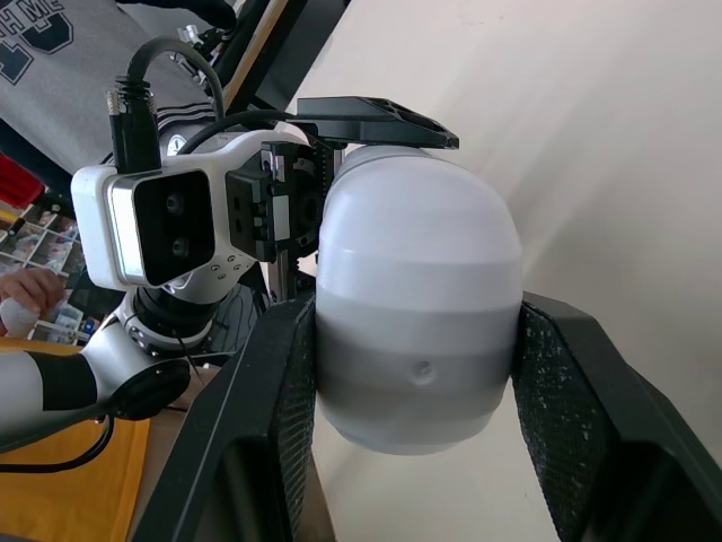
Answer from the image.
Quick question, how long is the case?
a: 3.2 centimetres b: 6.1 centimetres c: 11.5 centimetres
b
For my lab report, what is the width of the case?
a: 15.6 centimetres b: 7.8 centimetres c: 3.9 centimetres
c
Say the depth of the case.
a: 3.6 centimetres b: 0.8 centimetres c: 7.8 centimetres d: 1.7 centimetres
c
